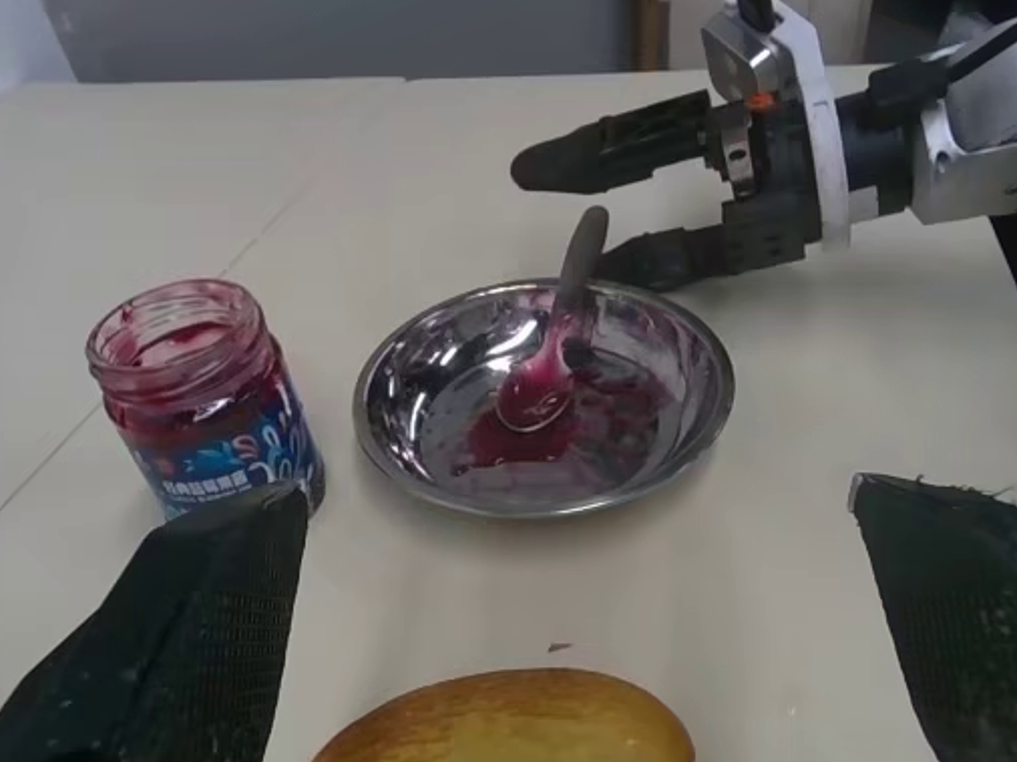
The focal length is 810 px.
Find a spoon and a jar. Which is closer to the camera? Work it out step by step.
Spoon: pixel (533, 395), depth ≈ 31.3 cm
Jar: pixel (185, 358), depth ≈ 23.0 cm
Comparison: 23.0 < 31.3
Closer: jar
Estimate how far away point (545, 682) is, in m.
0.21
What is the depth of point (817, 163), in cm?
28.4
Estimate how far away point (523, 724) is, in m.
0.20
